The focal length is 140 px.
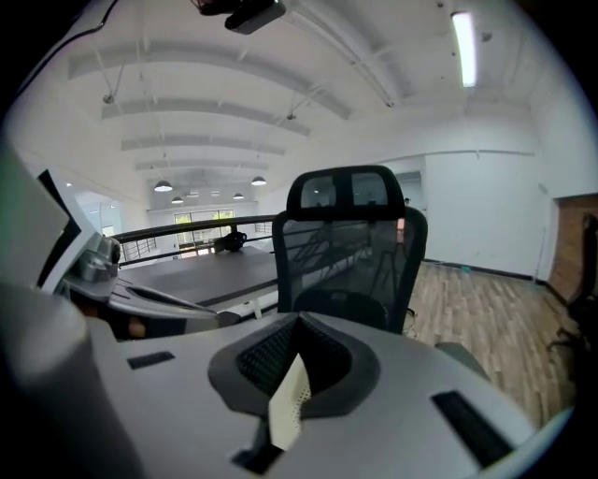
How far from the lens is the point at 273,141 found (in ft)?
13.367

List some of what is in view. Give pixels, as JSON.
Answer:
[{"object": "basket", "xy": [291, 403]}]

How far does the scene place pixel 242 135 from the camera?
347.2 cm

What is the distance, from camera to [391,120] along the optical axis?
86.98 inches

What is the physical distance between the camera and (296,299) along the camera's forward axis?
1.566ft

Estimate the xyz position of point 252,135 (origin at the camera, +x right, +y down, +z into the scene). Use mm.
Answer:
(-1460, -3180, 3553)

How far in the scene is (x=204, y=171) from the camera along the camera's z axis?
4.614 meters

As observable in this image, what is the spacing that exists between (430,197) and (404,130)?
1496 mm

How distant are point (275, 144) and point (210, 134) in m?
2.095

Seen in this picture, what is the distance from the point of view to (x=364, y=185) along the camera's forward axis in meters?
0.391

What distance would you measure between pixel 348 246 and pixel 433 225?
2982 millimetres

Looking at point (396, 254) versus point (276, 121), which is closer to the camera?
point (396, 254)

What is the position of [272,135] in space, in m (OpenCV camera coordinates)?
(-0.885, -3.236, 3.698)

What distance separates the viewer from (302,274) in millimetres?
480

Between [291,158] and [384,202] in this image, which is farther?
[291,158]

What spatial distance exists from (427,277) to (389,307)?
227.0cm

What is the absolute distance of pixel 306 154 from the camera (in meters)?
4.246

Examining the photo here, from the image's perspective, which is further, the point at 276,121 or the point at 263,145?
the point at 263,145
